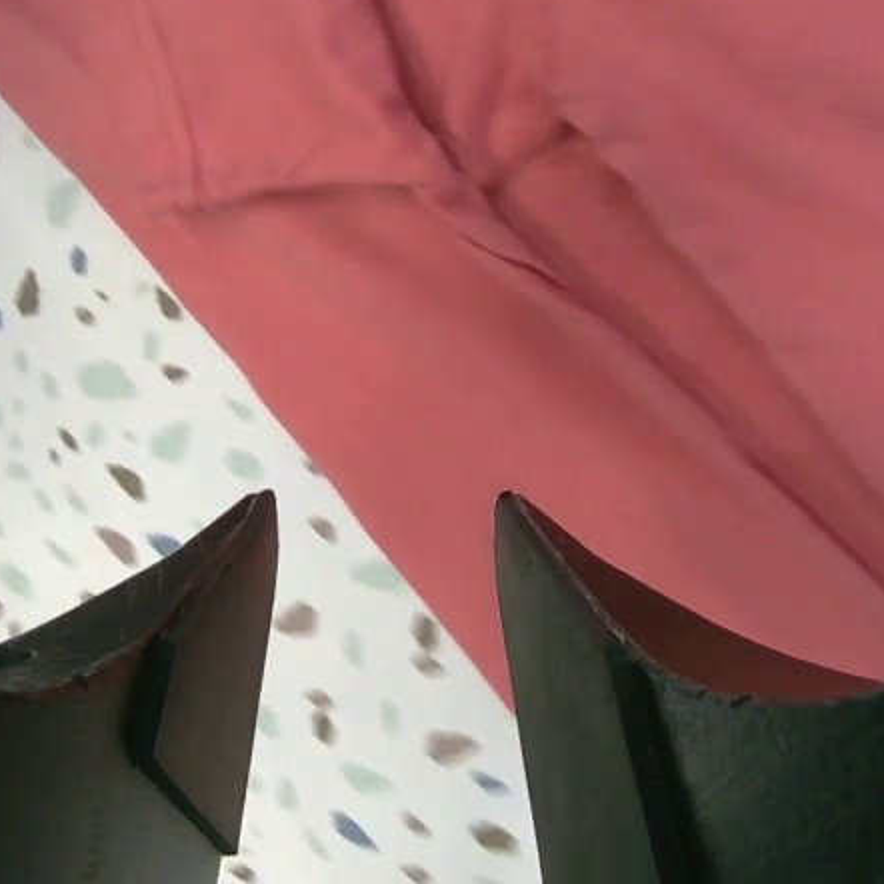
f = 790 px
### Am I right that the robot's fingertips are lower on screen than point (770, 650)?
no

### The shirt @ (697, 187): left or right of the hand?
right

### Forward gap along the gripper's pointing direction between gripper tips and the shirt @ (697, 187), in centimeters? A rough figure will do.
10

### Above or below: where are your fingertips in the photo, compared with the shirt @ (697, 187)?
below

